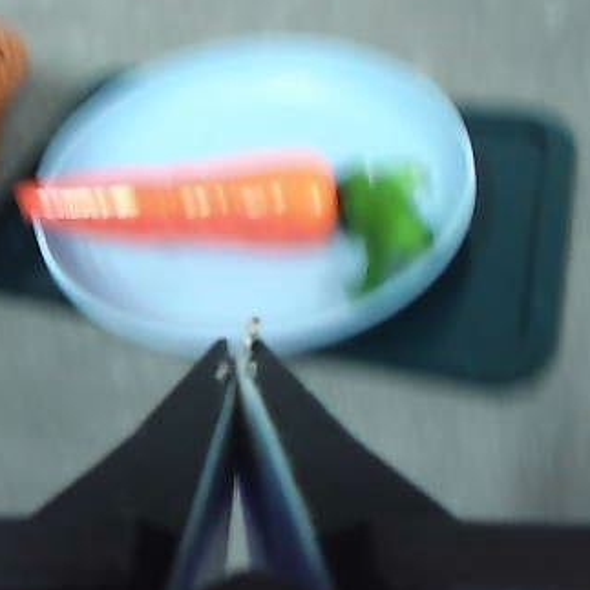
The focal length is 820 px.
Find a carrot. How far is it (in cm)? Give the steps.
Location: (189, 203)
Edges: (17, 200), (337, 200)
Span in the image = 337 - 17 = 320 px
Physical span ≈ 14.1 cm
Distance = focal length · physical span / span in the image = 820 · 14.1 / 320 = 36.1 cm
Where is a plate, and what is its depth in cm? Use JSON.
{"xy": [90, 125], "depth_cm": 42.0}
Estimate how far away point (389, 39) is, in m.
0.486
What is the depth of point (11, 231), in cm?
41.2
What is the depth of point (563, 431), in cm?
30.4
